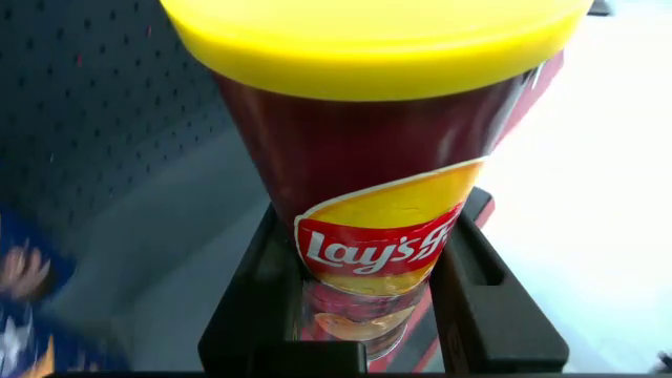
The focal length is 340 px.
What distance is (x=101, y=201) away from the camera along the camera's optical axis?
0.40 meters

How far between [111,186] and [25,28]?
0.558ft

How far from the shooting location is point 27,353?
0.547ft

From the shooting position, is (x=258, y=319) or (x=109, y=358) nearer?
(x=258, y=319)

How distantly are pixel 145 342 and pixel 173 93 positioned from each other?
0.911ft

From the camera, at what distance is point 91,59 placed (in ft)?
1.09

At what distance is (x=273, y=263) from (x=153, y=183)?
38.8 centimetres

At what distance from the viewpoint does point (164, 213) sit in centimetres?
37.9

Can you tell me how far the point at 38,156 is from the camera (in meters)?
0.34

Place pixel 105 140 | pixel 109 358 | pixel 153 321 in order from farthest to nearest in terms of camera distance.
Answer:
pixel 105 140 → pixel 153 321 → pixel 109 358

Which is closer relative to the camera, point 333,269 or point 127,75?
point 333,269

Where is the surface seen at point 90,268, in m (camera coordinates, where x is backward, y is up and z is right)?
(-0.336, -0.074, -0.243)

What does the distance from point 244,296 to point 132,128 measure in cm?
39.0

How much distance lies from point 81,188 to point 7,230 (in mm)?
112

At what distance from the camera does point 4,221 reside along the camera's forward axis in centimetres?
27.0

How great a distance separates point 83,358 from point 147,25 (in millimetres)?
319

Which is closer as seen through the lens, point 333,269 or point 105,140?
point 333,269

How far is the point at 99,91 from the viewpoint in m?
0.35

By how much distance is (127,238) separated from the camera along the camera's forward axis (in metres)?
0.36

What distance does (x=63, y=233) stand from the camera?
0.37 meters

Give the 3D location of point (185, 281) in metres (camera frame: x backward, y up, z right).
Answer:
(-0.319, -0.082, -0.141)

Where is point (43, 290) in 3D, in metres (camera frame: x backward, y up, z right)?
(-0.305, -0.087, -0.264)

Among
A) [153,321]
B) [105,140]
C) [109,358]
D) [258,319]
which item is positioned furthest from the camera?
[105,140]
